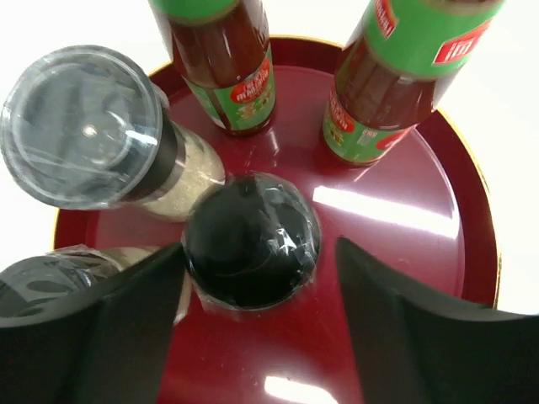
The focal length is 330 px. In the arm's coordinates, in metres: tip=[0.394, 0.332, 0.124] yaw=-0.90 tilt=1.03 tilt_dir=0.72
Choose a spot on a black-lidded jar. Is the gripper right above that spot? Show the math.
Black-lidded jar: at (250, 241)
Spot straight below the gripper: (259, 247)
Offset right in the picture ≈ -0.002 m
Offset up in the picture ≈ 0.001 m
Picture right, in the arm's axes = (cos(yaw), sin(yaw)) = (cos(-0.90), sin(-0.90)) = (0.622, -0.783)
Picture up, in the arm's axes = (-sin(yaw), cos(yaw)) = (0.783, 0.622)
Move = offset right * picture right + offset up * picture up = -0.002 * (0.622, -0.783) + 0.001 * (0.783, 0.622) = (0.000, 0.002) m
Goal = tip + move = (0.394, 0.332) + (0.000, 0.002) = (0.394, 0.334) m
Length of the move = sqrt(0.000^2 + 0.002^2) = 0.002 m
Lined up (within 0.02 m)? 0.002 < 0.02, so yes
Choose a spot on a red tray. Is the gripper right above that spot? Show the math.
Red tray: at (422, 244)
Spot straight below the gripper: (259, 247)
Offset right in the picture ≈ 0.106 m
Offset up in the picture ≈ 0.003 m
Picture right, in the arm's axes = (cos(yaw), sin(yaw)) = (cos(-0.90), sin(-0.90)) = (0.622, -0.783)
Picture up, in the arm's axes = (-sin(yaw), cos(yaw)) = (0.783, 0.622)
Move = offset right * picture right + offset up * picture up = 0.106 * (0.622, -0.783) + 0.003 * (0.783, 0.622) = (0.068, -0.081) m
Goal = tip + move = (0.394, 0.332) + (0.068, -0.081) = (0.462, 0.251) m
Length of the move = sqrt(0.068^2 + (-0.081)^2) = 0.106 m
Lined up (within 0.02 m)? 0.106 >= 0.02, so no
